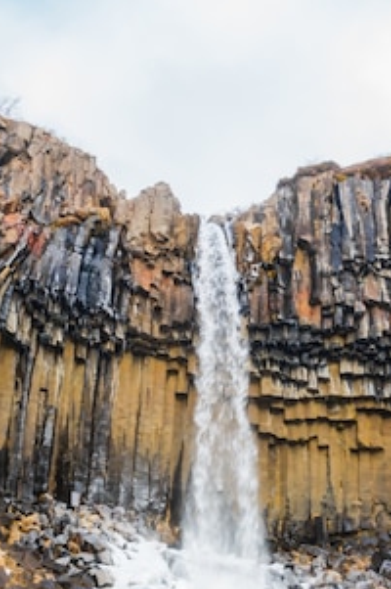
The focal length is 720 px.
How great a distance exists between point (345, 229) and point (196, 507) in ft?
36.8

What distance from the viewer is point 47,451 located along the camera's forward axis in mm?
22079

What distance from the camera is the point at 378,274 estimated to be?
25896 mm

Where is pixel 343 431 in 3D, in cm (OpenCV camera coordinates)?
(552, 514, 2688)

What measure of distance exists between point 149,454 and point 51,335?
528cm

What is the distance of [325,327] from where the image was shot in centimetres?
2587

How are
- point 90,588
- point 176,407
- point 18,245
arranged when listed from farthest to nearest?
1. point 176,407
2. point 18,245
3. point 90,588

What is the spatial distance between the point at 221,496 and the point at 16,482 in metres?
7.76

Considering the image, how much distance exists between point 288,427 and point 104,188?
35.9 feet

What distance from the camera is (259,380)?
86.4ft

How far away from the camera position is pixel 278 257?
2677 cm

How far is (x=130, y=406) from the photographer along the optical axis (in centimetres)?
2466

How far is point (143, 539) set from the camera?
72.1 feet

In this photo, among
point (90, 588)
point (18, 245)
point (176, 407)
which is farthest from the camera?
point (176, 407)

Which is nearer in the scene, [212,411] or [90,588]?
[90,588]

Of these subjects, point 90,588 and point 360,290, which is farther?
point 360,290

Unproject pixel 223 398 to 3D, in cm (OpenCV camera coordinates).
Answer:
(103, 378, 2609)

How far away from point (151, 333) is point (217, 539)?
7.49m

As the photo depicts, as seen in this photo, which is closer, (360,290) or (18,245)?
(18,245)

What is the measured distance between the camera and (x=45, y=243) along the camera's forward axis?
897 inches

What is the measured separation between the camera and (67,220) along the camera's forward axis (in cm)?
2359

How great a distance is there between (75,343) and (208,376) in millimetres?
5186

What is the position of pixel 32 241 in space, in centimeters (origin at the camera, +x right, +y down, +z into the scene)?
(-498, -158, 2223)
